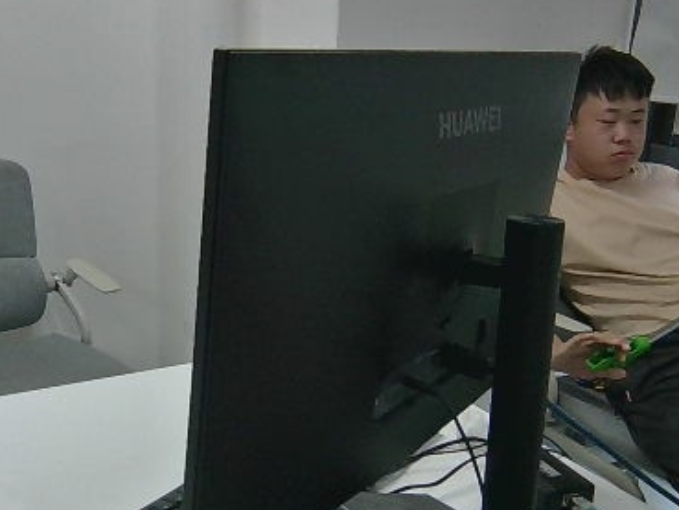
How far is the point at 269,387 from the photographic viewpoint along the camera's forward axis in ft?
1.628

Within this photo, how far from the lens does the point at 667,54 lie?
2.275m

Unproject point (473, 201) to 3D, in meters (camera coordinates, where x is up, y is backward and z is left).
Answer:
(0.040, -0.659, -0.102)

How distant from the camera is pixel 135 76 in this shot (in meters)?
2.305

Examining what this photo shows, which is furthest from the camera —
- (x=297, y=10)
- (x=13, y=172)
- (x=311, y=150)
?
(x=13, y=172)

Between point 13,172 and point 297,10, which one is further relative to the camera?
point 13,172

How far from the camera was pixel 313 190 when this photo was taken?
483mm

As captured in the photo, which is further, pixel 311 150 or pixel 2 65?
pixel 2 65

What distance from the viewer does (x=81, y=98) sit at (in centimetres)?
223.8

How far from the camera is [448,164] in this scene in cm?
61.1

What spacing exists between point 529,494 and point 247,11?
1.669m

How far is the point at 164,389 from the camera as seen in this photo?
1086 millimetres

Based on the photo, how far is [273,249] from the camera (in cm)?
46.7

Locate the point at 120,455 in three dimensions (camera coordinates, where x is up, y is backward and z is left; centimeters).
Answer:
(-22.0, -91.4, 24.0)

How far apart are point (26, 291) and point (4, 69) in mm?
562

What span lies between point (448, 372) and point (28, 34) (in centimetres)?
178.5

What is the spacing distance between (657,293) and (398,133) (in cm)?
148.8

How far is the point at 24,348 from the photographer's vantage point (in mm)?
1996

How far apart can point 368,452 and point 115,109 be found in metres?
1.870

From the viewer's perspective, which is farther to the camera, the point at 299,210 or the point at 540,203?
the point at 540,203

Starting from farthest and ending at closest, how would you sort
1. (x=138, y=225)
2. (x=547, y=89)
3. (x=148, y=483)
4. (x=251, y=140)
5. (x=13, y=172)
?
(x=138, y=225) > (x=13, y=172) > (x=148, y=483) > (x=547, y=89) > (x=251, y=140)

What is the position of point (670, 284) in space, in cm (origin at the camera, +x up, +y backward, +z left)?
(-6.5, -187.4, -71.0)

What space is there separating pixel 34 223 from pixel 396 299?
5.710ft
